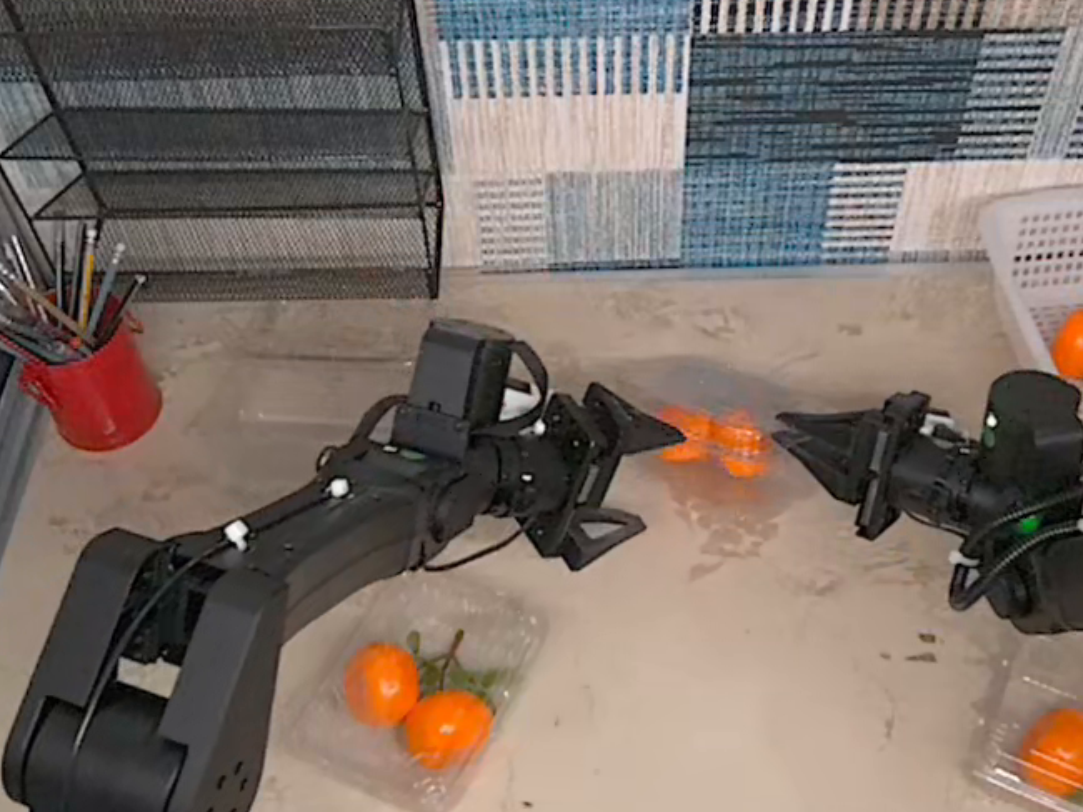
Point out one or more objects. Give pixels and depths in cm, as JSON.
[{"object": "orange left container", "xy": [382, 674], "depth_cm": 89.9}, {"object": "orange left container", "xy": [444, 729], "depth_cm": 88.0}, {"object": "orange right container", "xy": [1060, 751], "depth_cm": 86.2}]
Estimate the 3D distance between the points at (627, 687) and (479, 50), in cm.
54.6
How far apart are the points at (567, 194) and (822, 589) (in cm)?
44.5
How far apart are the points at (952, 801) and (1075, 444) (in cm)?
28.6
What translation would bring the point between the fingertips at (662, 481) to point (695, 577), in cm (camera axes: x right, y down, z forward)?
3.1, 8.3, 8.0
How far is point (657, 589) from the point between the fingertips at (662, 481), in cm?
12.1
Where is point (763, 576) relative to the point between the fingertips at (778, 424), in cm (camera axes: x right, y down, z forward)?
-0.3, 12.4, 6.3
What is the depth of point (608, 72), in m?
1.101
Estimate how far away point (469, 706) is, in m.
0.881
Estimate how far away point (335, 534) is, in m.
0.643
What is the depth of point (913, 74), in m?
1.111
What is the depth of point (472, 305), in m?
1.218
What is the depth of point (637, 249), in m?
1.250
